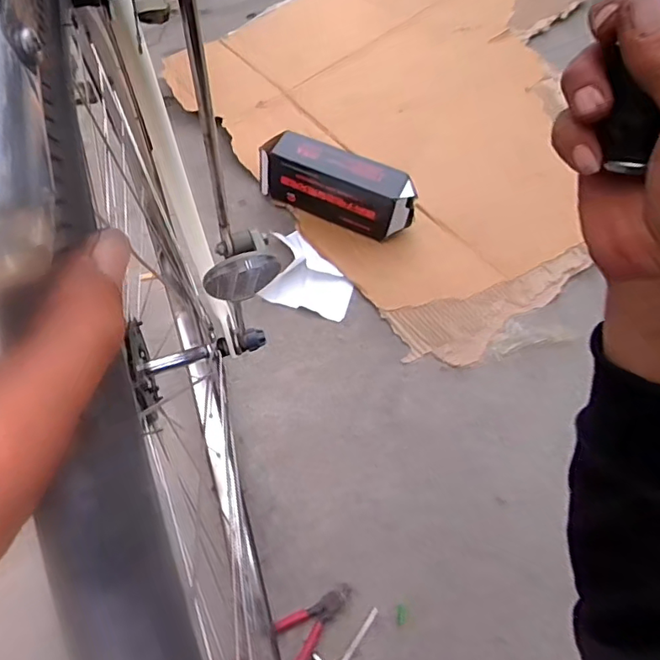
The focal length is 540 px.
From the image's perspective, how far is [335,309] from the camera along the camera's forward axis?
33.18 inches

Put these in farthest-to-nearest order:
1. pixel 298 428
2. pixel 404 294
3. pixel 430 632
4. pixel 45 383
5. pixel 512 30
pixel 512 30 > pixel 404 294 > pixel 298 428 > pixel 430 632 > pixel 45 383

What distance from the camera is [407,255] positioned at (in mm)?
880

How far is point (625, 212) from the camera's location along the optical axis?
24.3 centimetres

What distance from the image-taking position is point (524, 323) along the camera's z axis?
837mm

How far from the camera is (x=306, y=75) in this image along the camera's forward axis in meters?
1.175

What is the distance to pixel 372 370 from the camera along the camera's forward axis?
2.680ft

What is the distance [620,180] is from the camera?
0.241m

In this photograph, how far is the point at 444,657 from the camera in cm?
69.0

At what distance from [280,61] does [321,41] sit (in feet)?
0.340

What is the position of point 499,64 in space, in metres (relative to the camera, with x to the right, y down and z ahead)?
(0.346, -0.547, 1.081)

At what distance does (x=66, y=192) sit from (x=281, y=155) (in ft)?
2.241

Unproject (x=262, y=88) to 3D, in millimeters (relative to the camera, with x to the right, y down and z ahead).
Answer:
(-134, -491, 1016)

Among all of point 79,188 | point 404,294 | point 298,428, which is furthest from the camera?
point 404,294

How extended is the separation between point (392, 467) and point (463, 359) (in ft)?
0.612

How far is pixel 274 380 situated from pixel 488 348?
0.311 m

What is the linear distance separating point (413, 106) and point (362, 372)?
0.670m

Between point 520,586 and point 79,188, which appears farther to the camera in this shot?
point 520,586

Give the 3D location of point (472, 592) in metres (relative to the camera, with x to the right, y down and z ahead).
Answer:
(0.154, 0.287, 0.714)

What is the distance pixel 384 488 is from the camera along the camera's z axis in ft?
2.485

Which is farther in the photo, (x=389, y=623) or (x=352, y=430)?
(x=352, y=430)

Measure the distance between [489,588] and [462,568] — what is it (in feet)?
0.104
